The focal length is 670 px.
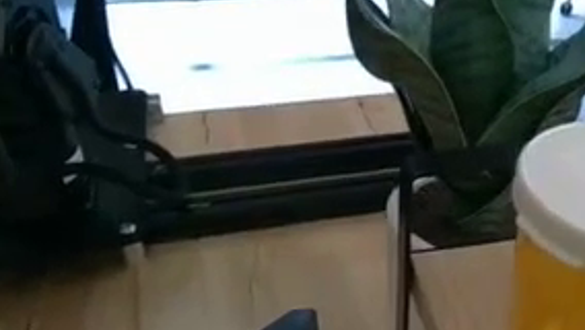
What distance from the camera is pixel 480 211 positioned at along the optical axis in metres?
0.312

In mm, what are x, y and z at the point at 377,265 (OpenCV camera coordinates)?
(55, 63, 419)

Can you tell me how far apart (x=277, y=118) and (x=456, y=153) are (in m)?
0.310

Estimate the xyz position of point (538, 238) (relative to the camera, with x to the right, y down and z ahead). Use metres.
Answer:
(0.045, 0.013, 0.116)

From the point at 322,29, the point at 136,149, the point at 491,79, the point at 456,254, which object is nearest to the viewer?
the point at 456,254

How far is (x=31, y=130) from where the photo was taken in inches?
16.04

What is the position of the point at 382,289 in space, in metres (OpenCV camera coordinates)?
(0.055, 0.076, 0.399)

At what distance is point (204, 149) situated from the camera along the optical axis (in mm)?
549

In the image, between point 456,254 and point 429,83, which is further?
point 429,83

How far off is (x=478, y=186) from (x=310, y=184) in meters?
0.194

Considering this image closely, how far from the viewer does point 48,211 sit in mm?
430

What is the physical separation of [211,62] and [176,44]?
0.262 metres

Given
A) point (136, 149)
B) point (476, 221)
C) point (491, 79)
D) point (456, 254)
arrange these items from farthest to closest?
1. point (136, 149)
2. point (476, 221)
3. point (491, 79)
4. point (456, 254)

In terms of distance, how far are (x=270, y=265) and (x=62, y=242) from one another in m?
0.123

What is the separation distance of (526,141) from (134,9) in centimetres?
334.0

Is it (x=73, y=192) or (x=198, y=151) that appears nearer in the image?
(x=73, y=192)

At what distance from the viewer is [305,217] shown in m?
0.466

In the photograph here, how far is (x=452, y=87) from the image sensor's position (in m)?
0.290

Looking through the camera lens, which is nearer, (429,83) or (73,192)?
(429,83)

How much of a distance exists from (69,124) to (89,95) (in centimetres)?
2.4

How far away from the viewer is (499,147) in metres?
0.289

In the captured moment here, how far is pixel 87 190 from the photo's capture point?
439mm

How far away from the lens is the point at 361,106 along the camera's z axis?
605 millimetres
